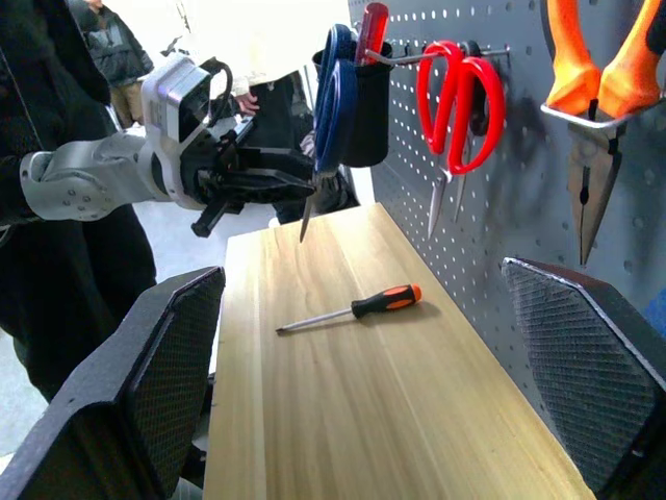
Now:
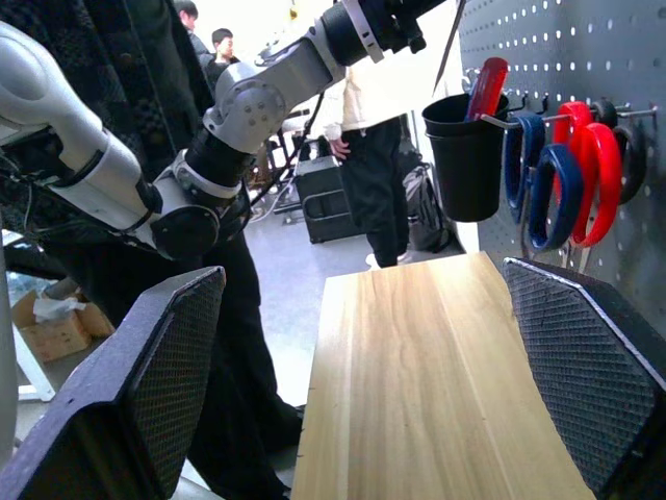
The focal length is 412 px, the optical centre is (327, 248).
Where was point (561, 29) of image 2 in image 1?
out of view
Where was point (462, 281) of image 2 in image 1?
[360, 230]
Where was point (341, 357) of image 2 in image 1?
[249, 310]
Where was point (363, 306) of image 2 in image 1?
[268, 261]
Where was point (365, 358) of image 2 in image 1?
[273, 308]
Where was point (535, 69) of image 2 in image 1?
[414, 18]
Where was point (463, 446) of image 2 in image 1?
[367, 372]
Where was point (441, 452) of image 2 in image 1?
[348, 380]
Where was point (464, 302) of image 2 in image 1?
[363, 249]
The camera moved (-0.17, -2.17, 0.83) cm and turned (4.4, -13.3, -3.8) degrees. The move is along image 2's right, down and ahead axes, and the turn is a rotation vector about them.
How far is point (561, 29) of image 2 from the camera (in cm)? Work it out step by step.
In image 1: out of view, so can't triangulate
Estimated depth ≈ 32.8 cm
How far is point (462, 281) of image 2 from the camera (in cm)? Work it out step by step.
In image 1: (360, 230)
Lens distortion: small
Without the rotation = (360, 230) rotated by (-4.4, 13.3, 3.8) degrees = (460, 267)
Shift in y = 267 - 281 = -14 px
Pixels from centre = 267 - 248 = 19 px
Depth = (focal length * move down - pixels from centre * move ahead) / shift = (412 * (-2.17) - 19 * 0.83) / (-14) = (-894.04 - 15.77) / (-14) = -909.81 / (-14) = 65.0 cm
